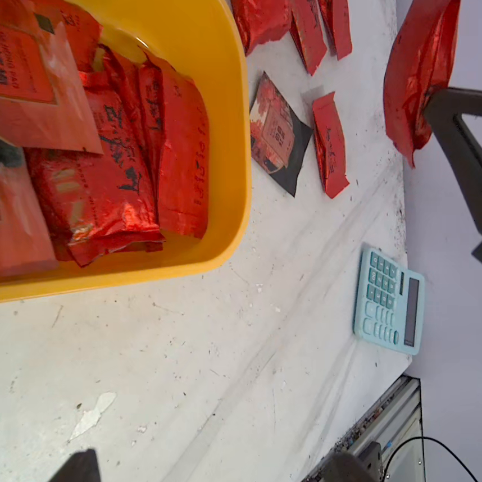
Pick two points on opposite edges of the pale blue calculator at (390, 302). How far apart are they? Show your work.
Real size ≈ 11.6 cm
Opposite edges: (385, 346), (395, 262)
Size in the image = √((395 − 385)² + (346 − 262)²) = 85 px
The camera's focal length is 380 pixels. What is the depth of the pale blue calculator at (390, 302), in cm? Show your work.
Distance from the camera = focal length × real size ÷ size in the image = 380 × 11.6 ÷ 85 = 51.9 cm
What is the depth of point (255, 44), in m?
0.35
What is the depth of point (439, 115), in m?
0.22
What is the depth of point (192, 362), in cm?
30.0
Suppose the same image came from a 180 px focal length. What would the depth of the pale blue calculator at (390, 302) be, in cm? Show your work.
Distance from the camera = focal length × real size ÷ size in the image = 180 × 11.6 ÷ 85 = 24.6 cm
